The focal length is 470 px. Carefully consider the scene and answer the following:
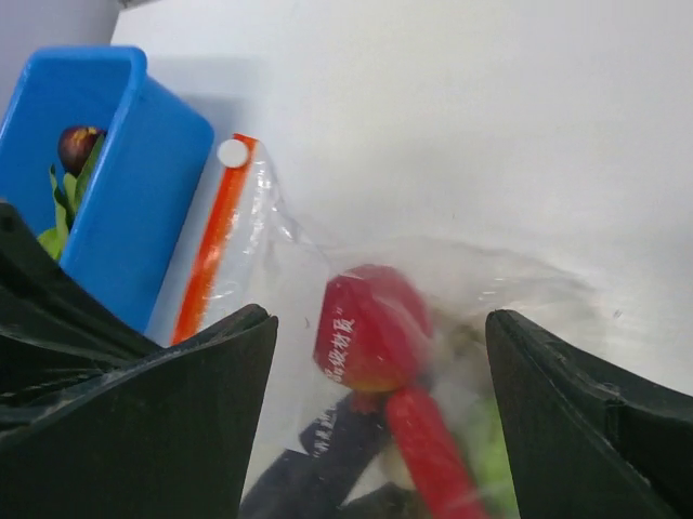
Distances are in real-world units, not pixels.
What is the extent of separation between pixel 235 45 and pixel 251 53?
1.49 inches

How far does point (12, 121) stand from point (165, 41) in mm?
235

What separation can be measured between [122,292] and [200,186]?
0.502ft

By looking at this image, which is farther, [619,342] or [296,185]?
[296,185]

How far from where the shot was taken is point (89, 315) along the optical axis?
247 millimetres

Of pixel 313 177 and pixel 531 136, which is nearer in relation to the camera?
pixel 531 136

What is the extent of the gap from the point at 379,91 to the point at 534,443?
16.36 inches

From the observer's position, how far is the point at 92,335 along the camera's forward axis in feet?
0.81

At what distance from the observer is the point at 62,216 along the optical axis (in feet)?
2.04

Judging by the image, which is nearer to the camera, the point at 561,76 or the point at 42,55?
the point at 561,76

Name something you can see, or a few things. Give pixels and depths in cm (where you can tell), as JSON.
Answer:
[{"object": "red fruit", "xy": [370, 325]}, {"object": "bag", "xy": [287, 249], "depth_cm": 48.5}]

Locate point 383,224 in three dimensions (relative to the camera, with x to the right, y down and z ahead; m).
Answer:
(0.034, -0.032, 0.422)

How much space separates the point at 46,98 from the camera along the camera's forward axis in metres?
0.66

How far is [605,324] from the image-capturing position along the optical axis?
0.30 metres

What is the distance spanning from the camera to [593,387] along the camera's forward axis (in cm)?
7.9

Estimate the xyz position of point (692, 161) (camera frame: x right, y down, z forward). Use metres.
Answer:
(0.230, -0.065, 0.289)

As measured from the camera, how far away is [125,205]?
1.694ft

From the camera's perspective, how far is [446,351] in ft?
1.18
